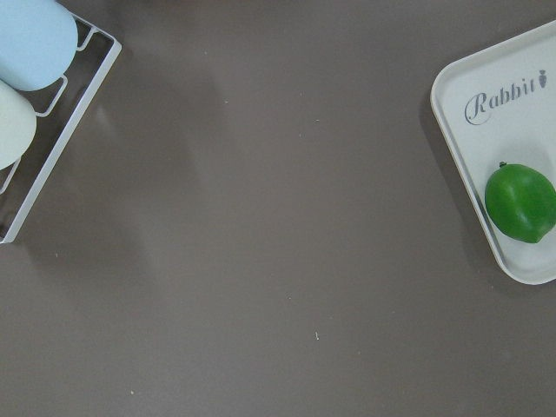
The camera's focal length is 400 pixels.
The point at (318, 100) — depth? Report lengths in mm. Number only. 389
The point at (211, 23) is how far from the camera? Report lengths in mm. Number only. 392
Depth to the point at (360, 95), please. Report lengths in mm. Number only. 388
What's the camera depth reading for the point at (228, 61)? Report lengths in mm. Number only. 392
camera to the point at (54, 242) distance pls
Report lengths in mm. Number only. 394
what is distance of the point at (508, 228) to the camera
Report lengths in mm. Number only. 353
